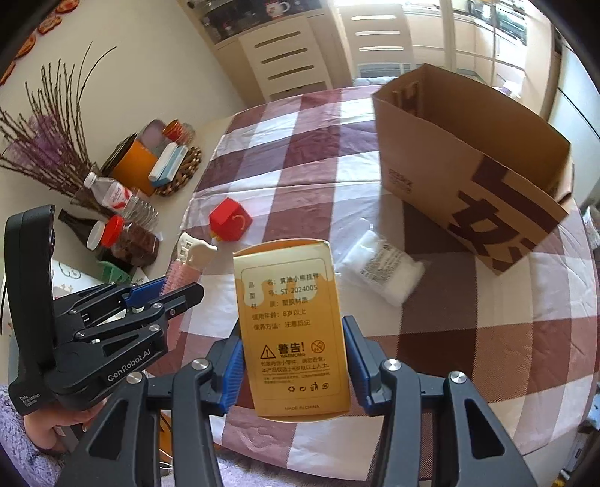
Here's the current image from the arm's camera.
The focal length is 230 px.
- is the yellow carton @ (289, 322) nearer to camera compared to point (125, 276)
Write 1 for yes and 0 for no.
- 1
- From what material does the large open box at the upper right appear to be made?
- Brown cardboard
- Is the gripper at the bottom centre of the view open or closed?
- The gripper is partly open, with its jaws closed around the yellow box held between them.
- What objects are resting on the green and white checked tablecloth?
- The checked tablecloth is maroon and white, not green and white, and it holds a large open box, a small red object and a white packet.
